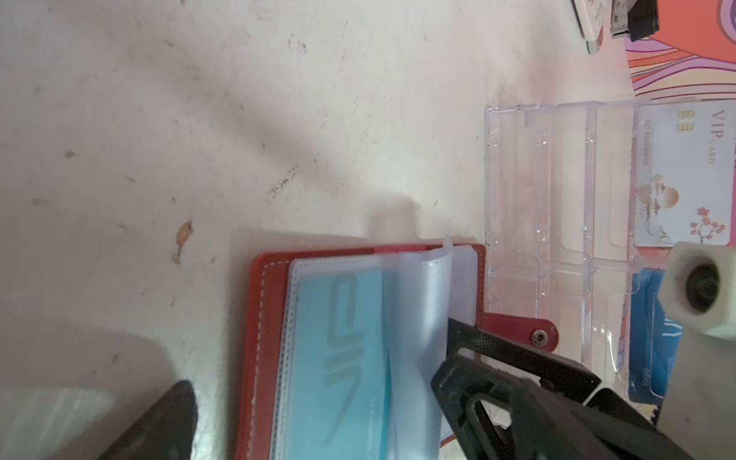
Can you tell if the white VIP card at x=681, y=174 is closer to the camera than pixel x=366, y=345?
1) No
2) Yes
1)
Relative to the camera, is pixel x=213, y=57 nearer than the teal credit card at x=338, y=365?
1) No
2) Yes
2)
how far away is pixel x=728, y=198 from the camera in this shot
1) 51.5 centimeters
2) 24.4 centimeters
2)
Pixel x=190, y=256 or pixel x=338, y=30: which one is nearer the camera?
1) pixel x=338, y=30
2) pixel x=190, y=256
2)
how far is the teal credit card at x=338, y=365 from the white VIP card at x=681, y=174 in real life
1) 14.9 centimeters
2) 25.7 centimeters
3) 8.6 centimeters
2)
